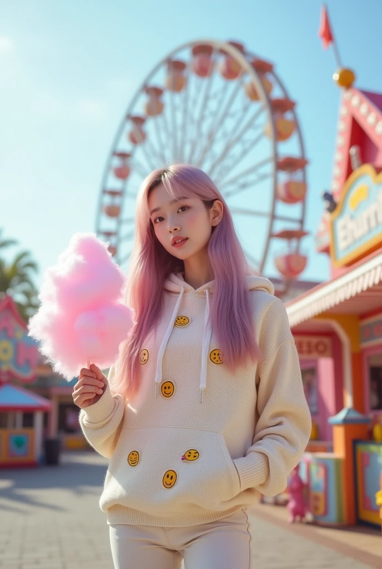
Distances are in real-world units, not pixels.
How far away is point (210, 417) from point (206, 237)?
60 centimetres

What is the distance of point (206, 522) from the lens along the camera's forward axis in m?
1.60

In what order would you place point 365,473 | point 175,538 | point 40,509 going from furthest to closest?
point 40,509 → point 365,473 → point 175,538

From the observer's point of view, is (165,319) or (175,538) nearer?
(175,538)

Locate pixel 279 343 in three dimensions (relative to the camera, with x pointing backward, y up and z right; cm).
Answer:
(-178, -18, 27)

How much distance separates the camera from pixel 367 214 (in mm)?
7039

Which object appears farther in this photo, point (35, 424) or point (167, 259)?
point (35, 424)

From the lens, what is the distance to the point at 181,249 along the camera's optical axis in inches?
76.0

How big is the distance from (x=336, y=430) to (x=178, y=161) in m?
5.43

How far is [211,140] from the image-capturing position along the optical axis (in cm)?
1466

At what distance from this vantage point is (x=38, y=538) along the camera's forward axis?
5.70 m

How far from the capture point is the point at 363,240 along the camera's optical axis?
7.14 m

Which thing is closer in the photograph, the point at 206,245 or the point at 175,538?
the point at 175,538

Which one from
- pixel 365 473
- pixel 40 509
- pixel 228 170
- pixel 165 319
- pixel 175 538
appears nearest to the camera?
pixel 175 538

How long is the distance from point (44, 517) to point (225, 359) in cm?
623

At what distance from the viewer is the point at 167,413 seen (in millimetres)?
1728

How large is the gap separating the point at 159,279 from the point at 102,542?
4228 mm

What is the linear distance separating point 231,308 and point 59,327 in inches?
21.1

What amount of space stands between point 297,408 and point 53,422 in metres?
26.1

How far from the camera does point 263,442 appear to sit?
5.41 ft

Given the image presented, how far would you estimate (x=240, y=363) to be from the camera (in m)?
1.71

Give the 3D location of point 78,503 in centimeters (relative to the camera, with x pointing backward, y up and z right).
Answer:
(-834, -307, -159)

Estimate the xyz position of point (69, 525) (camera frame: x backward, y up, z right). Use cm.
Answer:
(-643, -261, -131)
